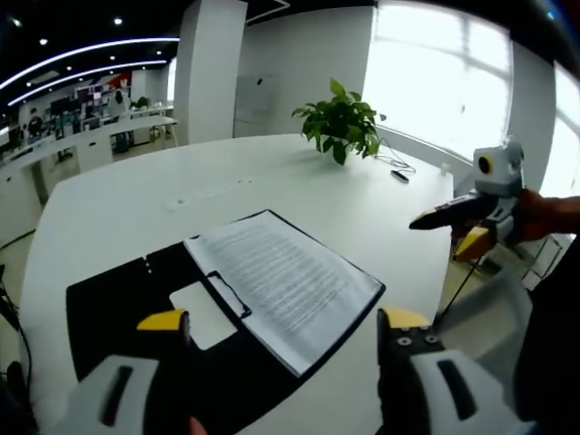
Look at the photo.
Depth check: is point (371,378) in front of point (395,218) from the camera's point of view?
yep

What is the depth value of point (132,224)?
about 39 cm

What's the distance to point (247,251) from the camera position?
about 37 cm

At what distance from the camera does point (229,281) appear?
about 30 cm

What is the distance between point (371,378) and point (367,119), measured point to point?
about 93 cm

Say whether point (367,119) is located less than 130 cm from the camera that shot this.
yep

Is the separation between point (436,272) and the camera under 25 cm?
nope

